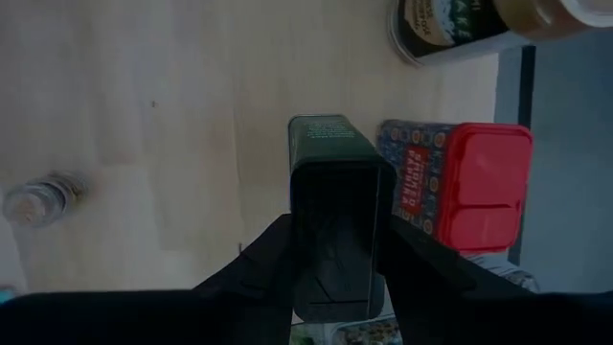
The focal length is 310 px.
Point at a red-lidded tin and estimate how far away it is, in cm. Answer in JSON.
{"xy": [461, 163], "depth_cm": 14.3}
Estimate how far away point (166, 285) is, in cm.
34.9
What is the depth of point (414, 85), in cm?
21.8
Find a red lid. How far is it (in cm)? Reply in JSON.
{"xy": [488, 148], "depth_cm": 14.4}
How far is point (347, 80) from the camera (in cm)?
20.7
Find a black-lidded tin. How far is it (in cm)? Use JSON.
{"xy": [343, 176], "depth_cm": 8.6}
